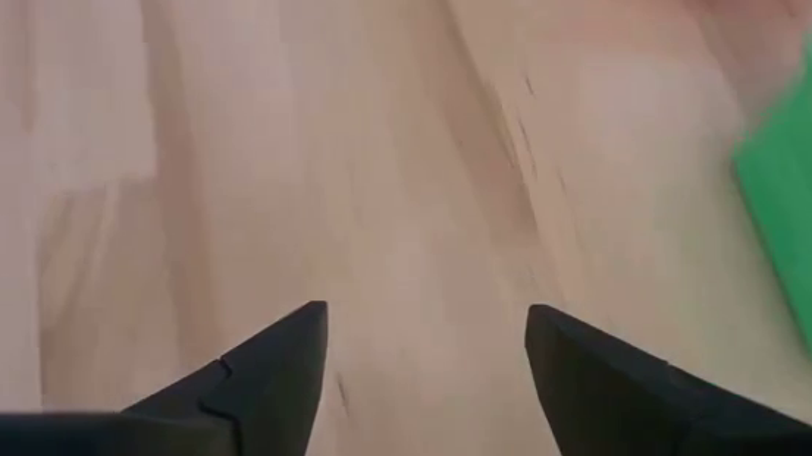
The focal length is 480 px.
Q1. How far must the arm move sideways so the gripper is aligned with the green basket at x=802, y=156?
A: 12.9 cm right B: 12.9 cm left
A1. A: 12.9 cm right

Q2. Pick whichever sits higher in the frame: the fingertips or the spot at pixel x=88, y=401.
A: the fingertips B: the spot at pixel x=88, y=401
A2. A: the fingertips

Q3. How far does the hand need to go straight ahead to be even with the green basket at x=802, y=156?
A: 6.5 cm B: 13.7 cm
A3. A: 6.5 cm

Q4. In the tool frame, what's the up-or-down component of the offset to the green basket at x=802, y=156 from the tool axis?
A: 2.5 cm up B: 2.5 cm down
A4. A: 2.5 cm up

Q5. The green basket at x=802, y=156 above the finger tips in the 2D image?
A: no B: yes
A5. B: yes

